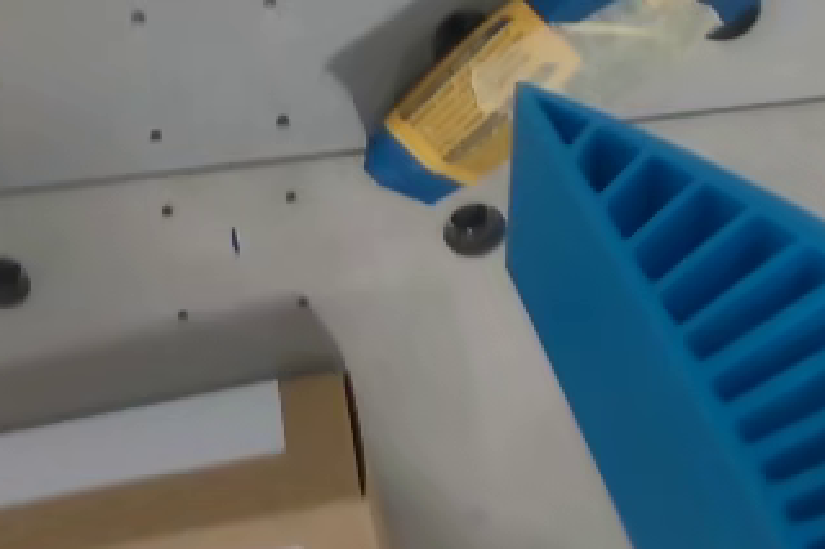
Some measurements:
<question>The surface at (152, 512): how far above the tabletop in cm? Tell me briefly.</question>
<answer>The surface at (152, 512) is 5.2 cm above the tabletop.</answer>
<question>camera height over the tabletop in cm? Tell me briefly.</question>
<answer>The lens's height over the tabletop is 39.3 cm.</answer>
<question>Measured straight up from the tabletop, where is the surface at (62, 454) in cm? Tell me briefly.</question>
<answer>Relative to the tabletop, the height of the surface at (62, 454) is 1.9 cm.</answer>
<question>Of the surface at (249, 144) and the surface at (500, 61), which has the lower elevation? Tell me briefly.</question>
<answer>Of the surface at (249, 144) and the surface at (500, 61), the surface at (249, 144) is lower.</answer>
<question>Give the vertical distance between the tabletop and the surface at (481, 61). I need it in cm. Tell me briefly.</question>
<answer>Relative to the tabletop, the height of the surface at (481, 61) is 2.5 cm.</answer>
